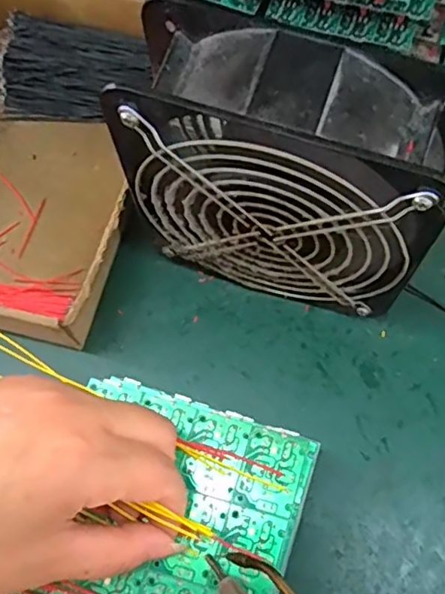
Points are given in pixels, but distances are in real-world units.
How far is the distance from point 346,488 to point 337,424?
37mm

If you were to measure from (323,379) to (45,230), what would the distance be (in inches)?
7.97

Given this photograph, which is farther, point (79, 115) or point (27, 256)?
point (79, 115)

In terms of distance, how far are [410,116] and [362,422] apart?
0.171 m

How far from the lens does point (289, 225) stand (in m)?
0.276

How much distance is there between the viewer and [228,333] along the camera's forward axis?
35.4 centimetres

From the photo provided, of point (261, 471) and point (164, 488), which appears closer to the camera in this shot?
point (164, 488)

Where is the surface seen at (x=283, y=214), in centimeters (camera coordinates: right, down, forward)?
(2.9, -3.7, 27.2)

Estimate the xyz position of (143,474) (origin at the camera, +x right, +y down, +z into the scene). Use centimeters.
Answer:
(-2.8, 6.3, 19.7)

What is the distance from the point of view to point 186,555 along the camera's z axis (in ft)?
0.760

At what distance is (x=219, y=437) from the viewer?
249 mm

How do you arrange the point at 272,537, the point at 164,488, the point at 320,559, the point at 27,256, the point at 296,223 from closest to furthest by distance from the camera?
the point at 164,488, the point at 272,537, the point at 296,223, the point at 320,559, the point at 27,256

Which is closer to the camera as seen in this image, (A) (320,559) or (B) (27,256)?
(A) (320,559)

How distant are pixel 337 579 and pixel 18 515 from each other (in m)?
0.199

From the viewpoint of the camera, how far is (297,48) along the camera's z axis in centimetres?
24.1

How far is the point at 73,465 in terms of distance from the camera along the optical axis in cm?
17.9

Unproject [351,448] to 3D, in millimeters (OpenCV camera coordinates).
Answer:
(75, 89, 324)

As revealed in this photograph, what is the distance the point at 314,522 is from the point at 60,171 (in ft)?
0.913

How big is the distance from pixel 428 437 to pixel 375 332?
7.0 centimetres

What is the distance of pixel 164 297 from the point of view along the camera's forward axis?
36.5 centimetres

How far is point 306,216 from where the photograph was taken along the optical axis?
26.5cm

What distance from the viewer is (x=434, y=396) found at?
0.333 meters

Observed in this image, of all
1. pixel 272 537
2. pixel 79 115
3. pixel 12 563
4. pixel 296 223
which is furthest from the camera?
pixel 79 115
